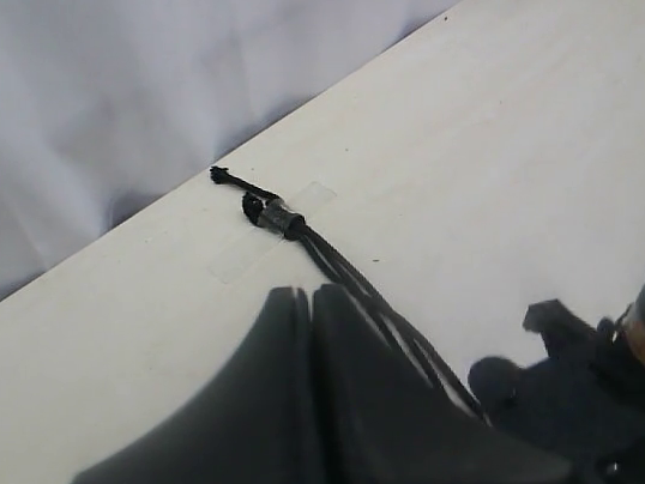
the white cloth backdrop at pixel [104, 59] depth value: 46.2 centimetres
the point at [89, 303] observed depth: 50.4 centimetres
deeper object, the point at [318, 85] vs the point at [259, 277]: the point at [318, 85]
